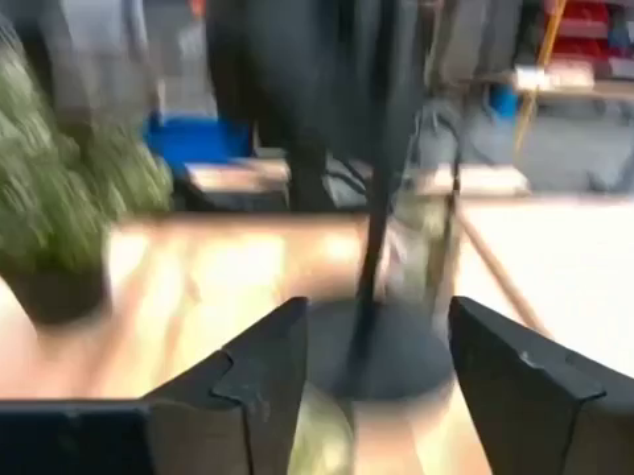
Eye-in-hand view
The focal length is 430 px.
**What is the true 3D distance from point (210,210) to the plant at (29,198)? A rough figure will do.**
29 centimetres

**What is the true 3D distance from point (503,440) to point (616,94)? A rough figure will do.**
268 centimetres

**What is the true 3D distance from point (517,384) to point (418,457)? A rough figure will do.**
26 centimetres

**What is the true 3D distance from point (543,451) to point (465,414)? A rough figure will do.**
29 centimetres

